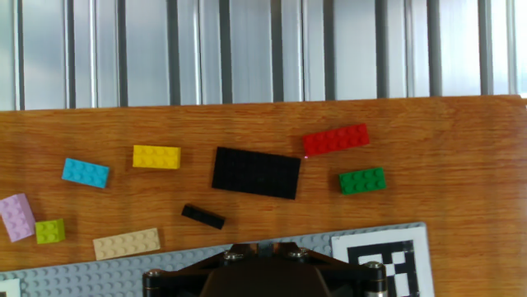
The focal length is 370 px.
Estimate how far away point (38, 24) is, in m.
0.286
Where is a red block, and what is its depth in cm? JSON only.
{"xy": [338, 139], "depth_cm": 27.4}
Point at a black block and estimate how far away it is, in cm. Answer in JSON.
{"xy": [258, 173], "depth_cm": 28.0}
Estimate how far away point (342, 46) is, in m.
0.288
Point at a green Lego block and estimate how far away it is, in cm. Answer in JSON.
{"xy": [365, 181], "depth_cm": 27.5}
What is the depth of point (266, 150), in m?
0.285
